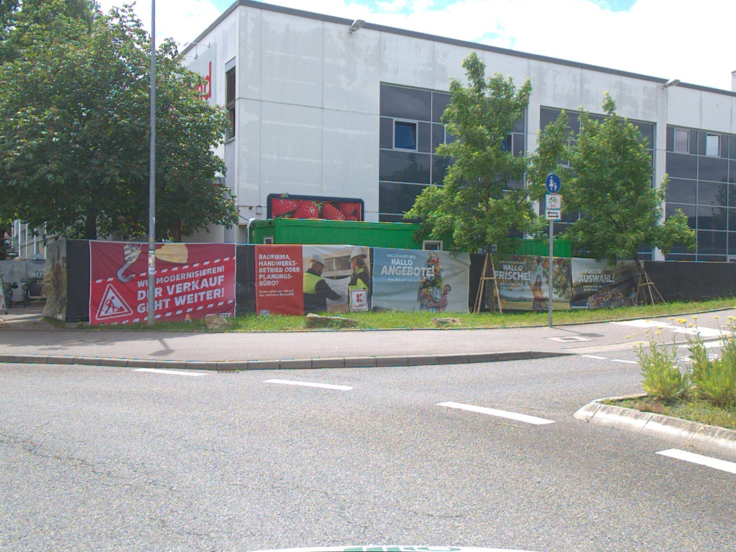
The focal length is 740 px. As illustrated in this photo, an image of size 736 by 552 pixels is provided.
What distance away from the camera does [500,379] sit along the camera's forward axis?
10217 mm

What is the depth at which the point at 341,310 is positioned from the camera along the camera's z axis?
20.5 meters

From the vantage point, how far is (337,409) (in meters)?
8.37

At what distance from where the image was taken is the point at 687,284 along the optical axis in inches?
1091

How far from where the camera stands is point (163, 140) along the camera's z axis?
17.8m

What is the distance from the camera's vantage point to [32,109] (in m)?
19.0

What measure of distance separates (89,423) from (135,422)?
1.55 feet

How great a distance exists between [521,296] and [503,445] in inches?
698

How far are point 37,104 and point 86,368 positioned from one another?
10189 mm

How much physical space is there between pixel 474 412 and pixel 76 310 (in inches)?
498

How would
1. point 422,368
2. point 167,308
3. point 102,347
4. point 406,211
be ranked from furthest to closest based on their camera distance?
point 406,211, point 167,308, point 102,347, point 422,368

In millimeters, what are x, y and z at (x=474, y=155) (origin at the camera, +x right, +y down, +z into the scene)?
(2985, -3230, 20881)

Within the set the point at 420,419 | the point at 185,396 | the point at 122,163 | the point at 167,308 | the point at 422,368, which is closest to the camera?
the point at 420,419

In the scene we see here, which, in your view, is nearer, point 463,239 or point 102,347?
point 102,347

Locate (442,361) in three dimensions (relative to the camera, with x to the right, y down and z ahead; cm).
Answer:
(119, 131, 1193)

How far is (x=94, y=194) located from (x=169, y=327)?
11.2 ft

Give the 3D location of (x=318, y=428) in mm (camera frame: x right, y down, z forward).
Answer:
(-489, 1441, 7359)

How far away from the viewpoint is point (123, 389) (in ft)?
32.9

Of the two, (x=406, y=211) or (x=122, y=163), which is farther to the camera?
(x=406, y=211)

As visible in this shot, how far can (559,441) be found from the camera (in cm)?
654

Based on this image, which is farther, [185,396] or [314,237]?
[314,237]

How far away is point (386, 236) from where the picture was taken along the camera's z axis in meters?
22.8

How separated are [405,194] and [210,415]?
2175 cm
